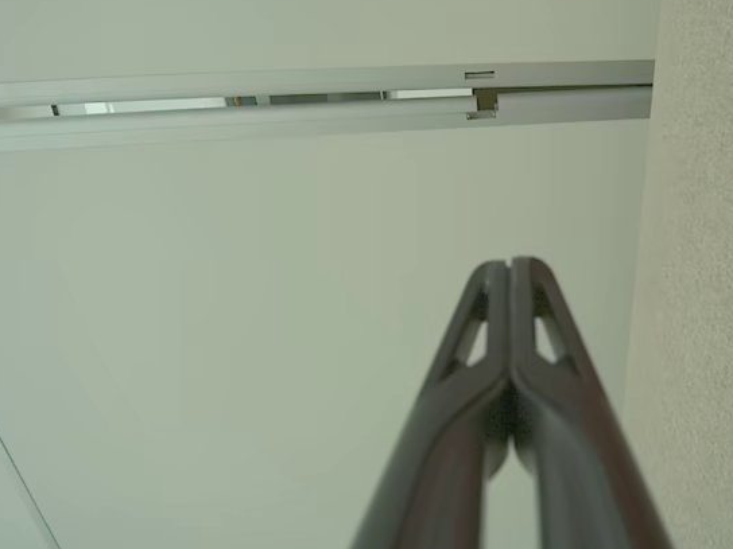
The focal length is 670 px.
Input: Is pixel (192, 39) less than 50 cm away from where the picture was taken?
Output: No.
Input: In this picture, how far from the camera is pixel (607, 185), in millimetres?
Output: It's roughly 799 mm from the lens.
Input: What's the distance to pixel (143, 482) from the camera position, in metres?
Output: It's 1.150 m away.
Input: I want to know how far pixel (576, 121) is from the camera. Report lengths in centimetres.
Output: The camera is 76.3 cm from pixel (576, 121).
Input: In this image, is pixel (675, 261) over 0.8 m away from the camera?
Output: No.
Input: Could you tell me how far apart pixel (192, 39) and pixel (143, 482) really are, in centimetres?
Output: Best guess: 71.4 cm.
